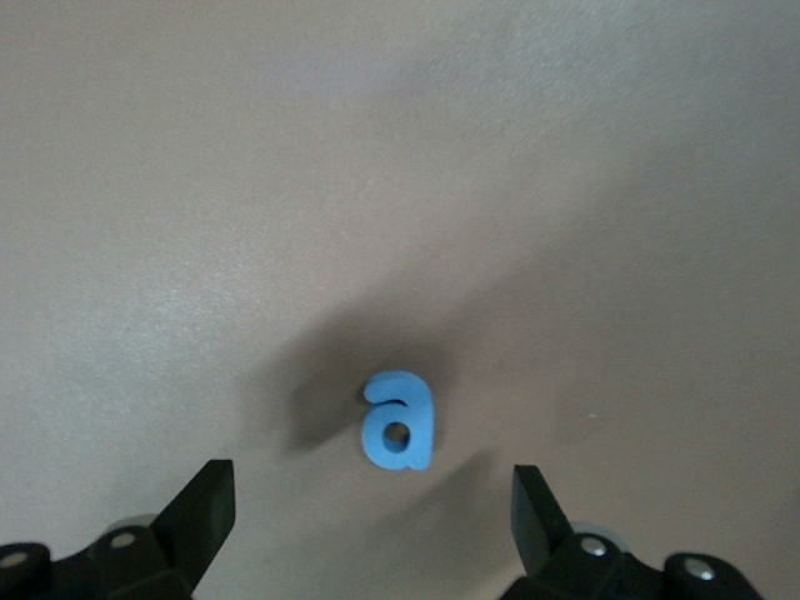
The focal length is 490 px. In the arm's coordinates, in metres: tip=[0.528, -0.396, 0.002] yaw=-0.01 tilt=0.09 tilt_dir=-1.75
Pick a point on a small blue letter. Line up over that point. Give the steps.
Small blue letter: at (399, 421)
Where the gripper would land: (375, 473)
Gap right in the picture ≈ 0.009 m
Gap up in the picture ≈ 0.021 m
Picture right, in the arm's axes = (cos(yaw), sin(yaw)) = (cos(-0.01), sin(-0.01)) = (1.000, -0.010)
Picture up, in the arm's axes = (-sin(yaw), cos(yaw)) = (0.010, 1.000)
Move = gap right · picture right + gap up · picture up = 0.009 · (1.000, -0.010) + 0.021 · (0.010, 1.000) = (0.009, 0.021) m
New position = tip + move = (0.528, -0.396) + (0.009, 0.021) = (0.537, -0.375) m
Distance to move = √(0.009² + 0.021²) = 0.023 m
Lined up already (within 0.02 m)? 0.023 ≥ 0.02, so no
